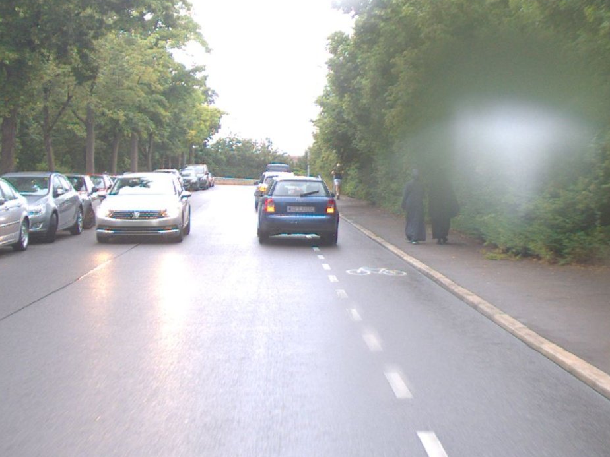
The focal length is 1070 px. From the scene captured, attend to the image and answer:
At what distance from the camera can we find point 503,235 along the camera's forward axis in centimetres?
2031

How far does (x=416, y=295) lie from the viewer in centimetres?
1394

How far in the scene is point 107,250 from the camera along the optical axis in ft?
68.2

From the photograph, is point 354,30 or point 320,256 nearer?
point 320,256

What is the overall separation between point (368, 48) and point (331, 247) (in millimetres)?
12825

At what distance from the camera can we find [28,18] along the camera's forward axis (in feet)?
112

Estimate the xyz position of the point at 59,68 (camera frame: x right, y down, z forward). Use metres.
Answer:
(-8.00, -4.99, 35.37)

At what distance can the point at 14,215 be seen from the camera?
66.7 ft

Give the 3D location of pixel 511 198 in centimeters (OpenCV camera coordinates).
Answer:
(377, -52, 1922)

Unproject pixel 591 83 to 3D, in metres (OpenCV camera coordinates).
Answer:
(5.09, -2.45, 18.50)

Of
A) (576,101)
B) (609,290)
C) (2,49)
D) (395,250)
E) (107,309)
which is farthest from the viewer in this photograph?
(2,49)

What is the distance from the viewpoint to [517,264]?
17.7m

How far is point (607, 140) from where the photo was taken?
16209 millimetres

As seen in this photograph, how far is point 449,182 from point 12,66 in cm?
1368

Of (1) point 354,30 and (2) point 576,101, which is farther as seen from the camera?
(1) point 354,30

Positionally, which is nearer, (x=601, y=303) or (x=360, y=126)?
(x=601, y=303)

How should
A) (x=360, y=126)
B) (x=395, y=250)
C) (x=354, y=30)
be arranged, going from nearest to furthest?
1. (x=395, y=250)
2. (x=354, y=30)
3. (x=360, y=126)

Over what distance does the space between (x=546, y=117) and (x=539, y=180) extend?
4.00 meters

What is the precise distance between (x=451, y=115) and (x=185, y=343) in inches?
483

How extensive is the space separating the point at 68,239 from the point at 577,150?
11.6 meters

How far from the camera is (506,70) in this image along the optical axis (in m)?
21.1

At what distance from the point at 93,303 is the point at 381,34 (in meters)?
21.6

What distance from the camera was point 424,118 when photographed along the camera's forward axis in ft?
86.0
